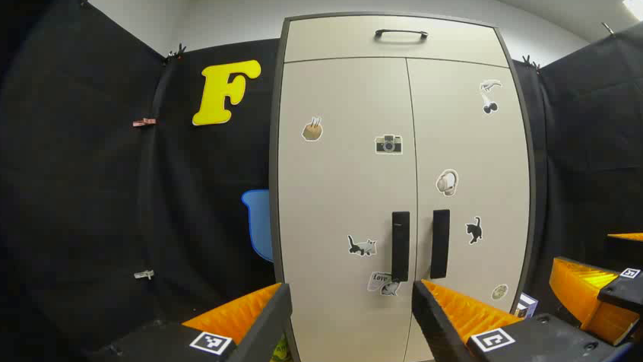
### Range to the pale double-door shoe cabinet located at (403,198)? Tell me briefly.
Around 41.7 centimeters.

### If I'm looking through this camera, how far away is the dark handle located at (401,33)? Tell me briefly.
42.7 centimeters.

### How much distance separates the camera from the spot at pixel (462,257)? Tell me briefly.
Its depth is about 38.9 centimeters.

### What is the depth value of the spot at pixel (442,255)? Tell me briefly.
I'd say 36.6 centimeters.

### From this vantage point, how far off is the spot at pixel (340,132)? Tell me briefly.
Looks like 43.7 centimeters.

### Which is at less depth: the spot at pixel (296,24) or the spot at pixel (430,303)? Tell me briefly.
The spot at pixel (430,303), I think.

